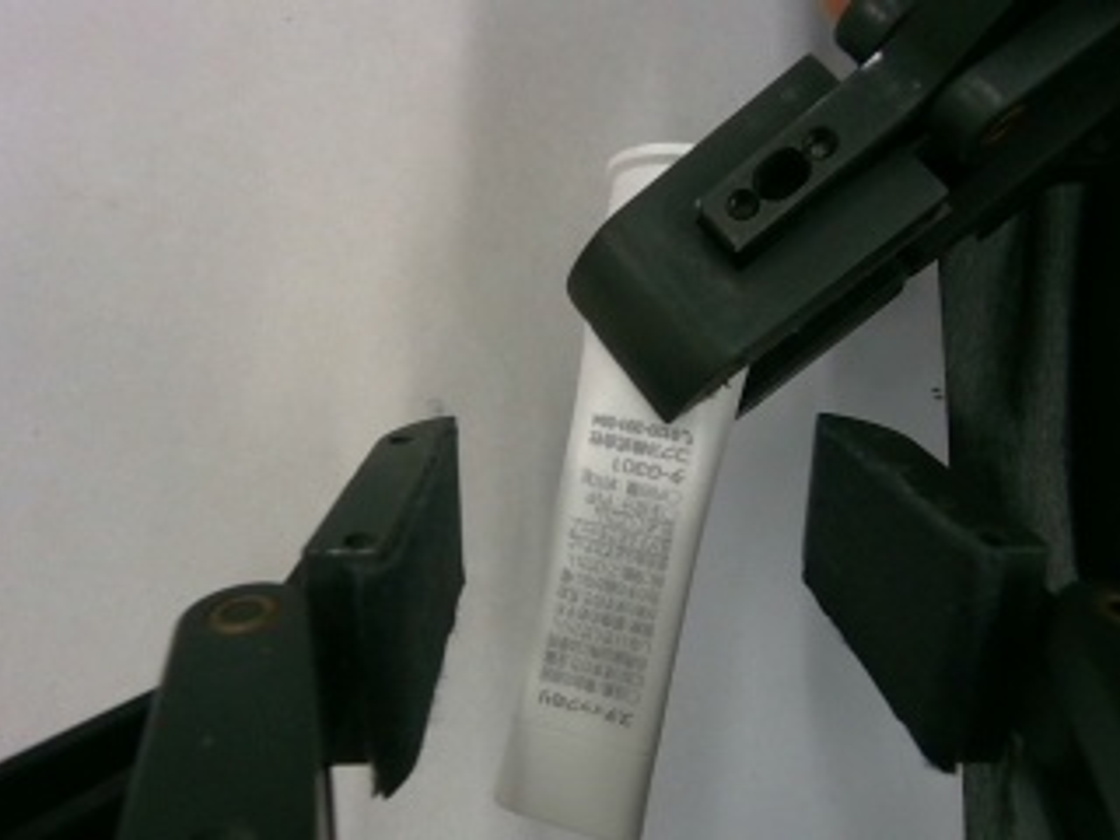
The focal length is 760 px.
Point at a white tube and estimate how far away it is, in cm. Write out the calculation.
Pixel: (638, 463)
Opposite edges: (551, 573), (685, 600)
Span in pixels = √((685 − 551)² + (600 − 573)²) = 137 px
True span ≈ 1.7 cm
Distance = focal length × true span ÷ span in pixels = 760 × 1.7 ÷ 137 = 9.4 cm
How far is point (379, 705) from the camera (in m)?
0.071
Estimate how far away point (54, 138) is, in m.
0.171
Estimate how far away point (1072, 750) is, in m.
0.061
